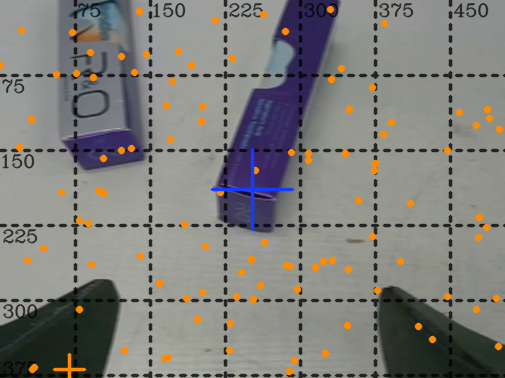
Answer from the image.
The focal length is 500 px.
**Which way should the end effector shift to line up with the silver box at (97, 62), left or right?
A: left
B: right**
A

